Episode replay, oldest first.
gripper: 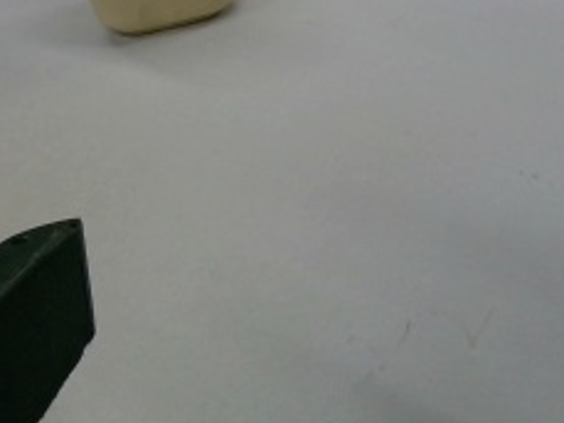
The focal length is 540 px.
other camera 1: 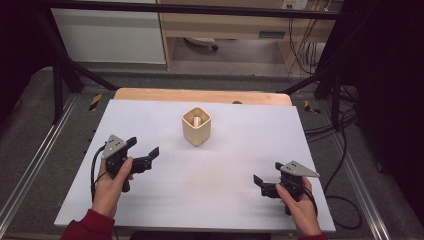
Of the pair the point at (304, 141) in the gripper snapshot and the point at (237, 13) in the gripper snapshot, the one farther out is the point at (237, 13) in the gripper snapshot.
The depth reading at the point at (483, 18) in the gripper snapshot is 26.9cm.
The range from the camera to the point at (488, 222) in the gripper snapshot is 18.0cm.
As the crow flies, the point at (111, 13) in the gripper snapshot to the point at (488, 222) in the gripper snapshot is 22.5cm.
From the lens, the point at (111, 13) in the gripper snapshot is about 28.9cm away.
